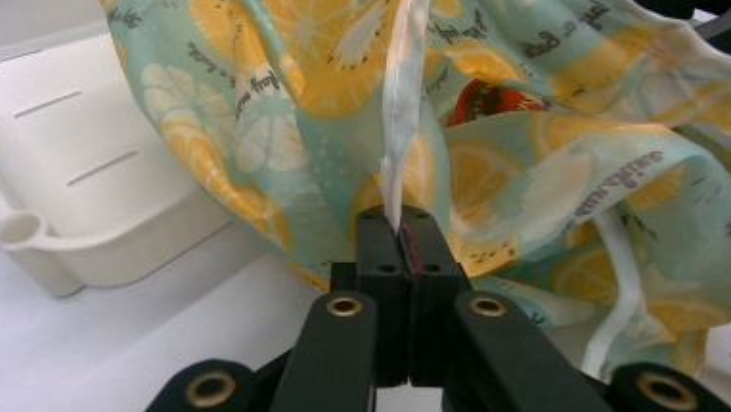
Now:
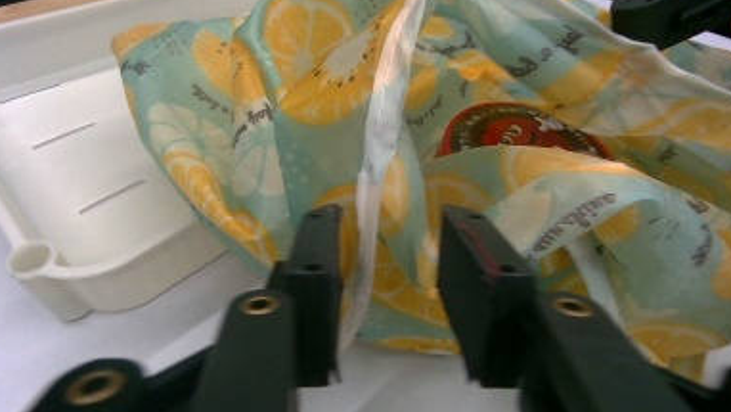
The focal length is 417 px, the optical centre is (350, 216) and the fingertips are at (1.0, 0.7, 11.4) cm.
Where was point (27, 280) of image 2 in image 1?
[16, 252]
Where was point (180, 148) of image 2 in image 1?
[179, 116]
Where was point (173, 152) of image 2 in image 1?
[171, 120]
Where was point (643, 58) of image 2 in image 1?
[675, 36]
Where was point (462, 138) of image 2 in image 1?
[476, 107]
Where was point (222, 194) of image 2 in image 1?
[226, 169]
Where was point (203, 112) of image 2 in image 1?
[201, 75]
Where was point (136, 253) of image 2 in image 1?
[132, 225]
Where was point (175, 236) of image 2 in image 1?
[173, 207]
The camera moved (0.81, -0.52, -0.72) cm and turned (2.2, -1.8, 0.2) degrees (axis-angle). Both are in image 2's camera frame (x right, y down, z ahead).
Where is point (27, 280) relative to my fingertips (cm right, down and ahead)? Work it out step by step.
Match in image 1: (16, 252)
Lens distortion: small
With the camera's turn undone = (16, 252) rotated by (-2.2, 1.8, -0.2) degrees = (36, 268)
Parallax in y = 268 - 280 = -12 px
Pixels from centre = 268 - 216 = 52 px
Depth = (focal length * move down - pixels from centre * move ahead) / parallax = (417 * (-0.52) - 52 * (-0.72)) / (-12) = (-216.84 - (-37.44)) / (-12) = -179.4 / (-12) = 15.0 cm
Right of the camera ~ -11.8 cm
Down from the camera ~ 2.3 cm
From the fingertips = (right, down, depth) - fingertips = (-11.8, 2.3, 15.0) - (1.0, 0.7, 11.4) = (-12.8, 1.6, 3.6) cm
Is that point where the fingertips would close? no
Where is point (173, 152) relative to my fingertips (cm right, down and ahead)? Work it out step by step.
Match in image 1: (171, 120)
Lens distortion: small
With the camera's turn undone = (171, 120) rotated by (-2.2, 1.8, -0.2) degrees = (187, 138)
Parallax in x = 187 - 173 = 14 px
Pixels from centre = 187 - 350 = -163 px
Depth = (focal length * move right - pixels from centre * move ahead) / parallax = (417 * 0.81 - (-163) * (-0.72)) / 14 = (337.77 - 117.36) / 14 = 220.41 / 14 = 15.7 cm
Right of the camera = (x - centre x) * depth / focal length = (173 - 350) * 15.7 / 417 = -6.7 cm
Down from the camera = (y - centre y) * depth / focal length = (152 - 216) * 15.7 / 417 = -2.4 cm
From the fingertips = (right, down, depth) - fingertips = (-6.7, -2.4, 15.7) - (1.0, 0.7, 11.4) = (-7.7, -3.1, 4.3) cm
Is that point where the fingertips would close? no
